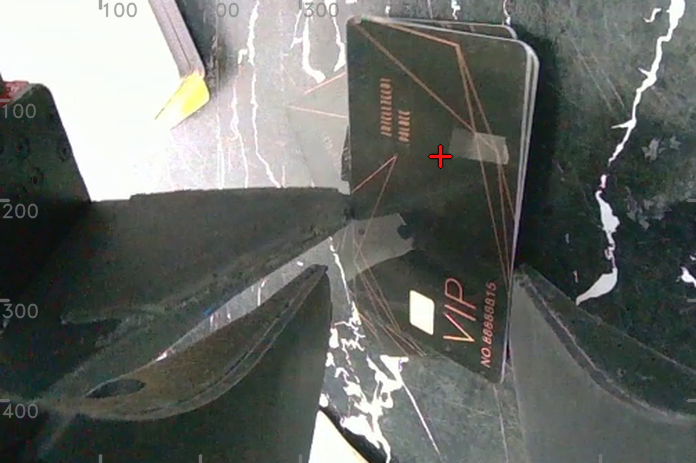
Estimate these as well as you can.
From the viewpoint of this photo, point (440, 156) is 143mm away.
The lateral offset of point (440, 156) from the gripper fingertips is 6mm right.
